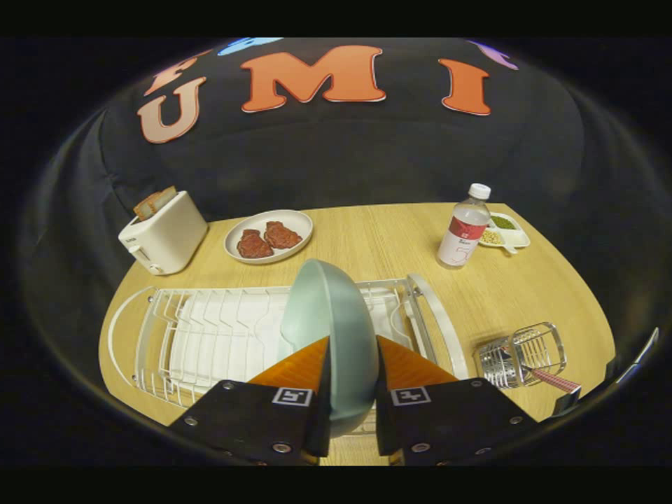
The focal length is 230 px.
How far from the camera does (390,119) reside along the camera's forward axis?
1.367 feet

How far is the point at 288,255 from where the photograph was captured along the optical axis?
41.7 cm

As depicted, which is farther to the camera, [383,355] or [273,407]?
[383,355]

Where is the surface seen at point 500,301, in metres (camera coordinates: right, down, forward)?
(0.272, 0.092, 0.302)

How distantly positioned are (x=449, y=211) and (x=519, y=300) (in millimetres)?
303

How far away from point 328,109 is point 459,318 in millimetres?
520

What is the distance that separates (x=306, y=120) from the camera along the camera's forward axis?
0.422 metres

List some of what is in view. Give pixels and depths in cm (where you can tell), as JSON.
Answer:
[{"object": "spoon handle", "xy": [554, 380]}, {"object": "white wire dish rack", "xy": [200, 336]}, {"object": "white toaster", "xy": [165, 234], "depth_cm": 37.0}, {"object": "wire basket", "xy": [522, 353]}, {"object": "water bottle", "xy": [465, 227]}, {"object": "wooden table", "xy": [382, 237], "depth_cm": 45.0}]

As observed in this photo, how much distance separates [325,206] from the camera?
0.597 metres

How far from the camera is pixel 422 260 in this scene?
1.285 ft

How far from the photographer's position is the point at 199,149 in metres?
0.454

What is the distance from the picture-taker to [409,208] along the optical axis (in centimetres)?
52.2

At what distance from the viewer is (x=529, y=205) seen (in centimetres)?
55.3

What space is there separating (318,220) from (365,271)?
0.197m

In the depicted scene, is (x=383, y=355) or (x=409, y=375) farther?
(x=383, y=355)

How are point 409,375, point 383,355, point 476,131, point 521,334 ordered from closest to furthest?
1. point 409,375
2. point 383,355
3. point 521,334
4. point 476,131

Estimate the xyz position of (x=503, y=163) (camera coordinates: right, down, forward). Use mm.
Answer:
(460, -292, 465)

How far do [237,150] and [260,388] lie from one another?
0.568 m
